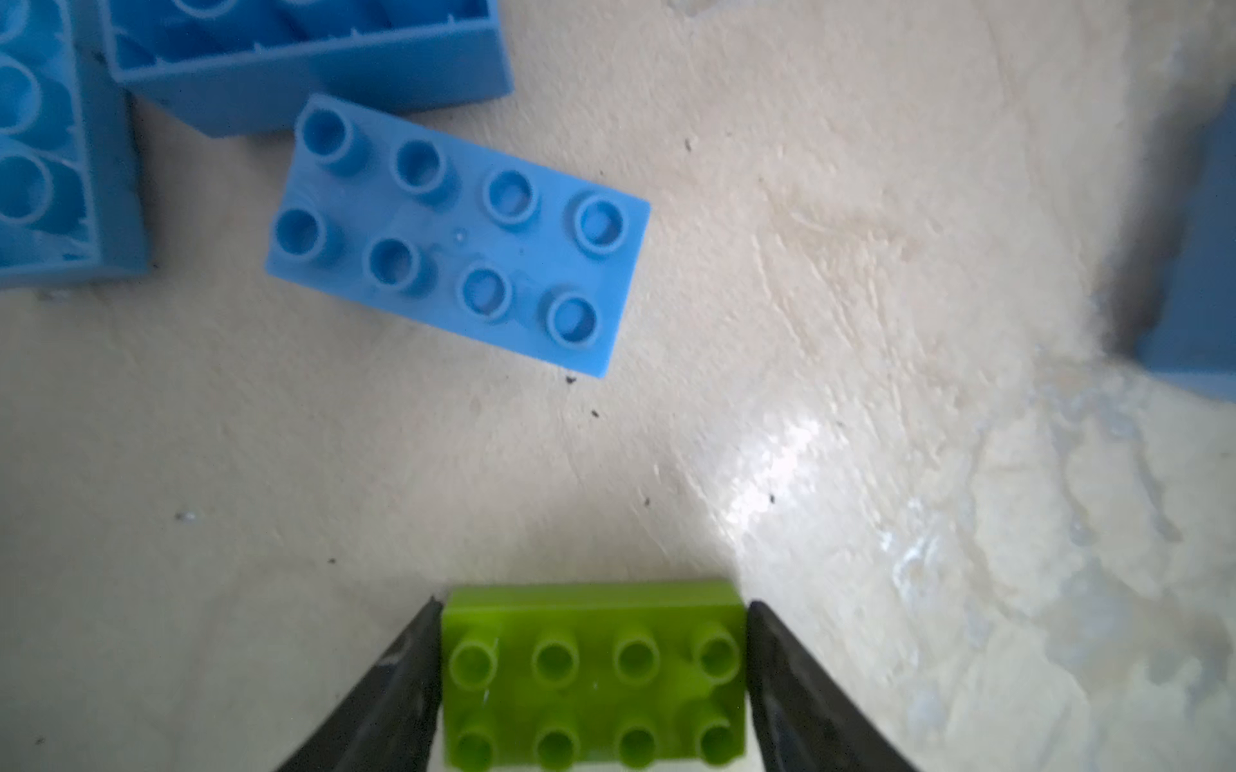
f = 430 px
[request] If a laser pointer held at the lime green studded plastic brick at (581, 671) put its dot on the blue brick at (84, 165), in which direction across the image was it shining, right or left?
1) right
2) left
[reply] 2) left
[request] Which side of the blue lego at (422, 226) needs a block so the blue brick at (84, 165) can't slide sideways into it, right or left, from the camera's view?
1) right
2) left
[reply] 2) left
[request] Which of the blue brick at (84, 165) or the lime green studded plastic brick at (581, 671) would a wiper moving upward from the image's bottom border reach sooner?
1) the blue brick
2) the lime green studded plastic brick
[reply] 2) the lime green studded plastic brick
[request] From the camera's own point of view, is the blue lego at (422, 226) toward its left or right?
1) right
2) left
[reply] 2) left
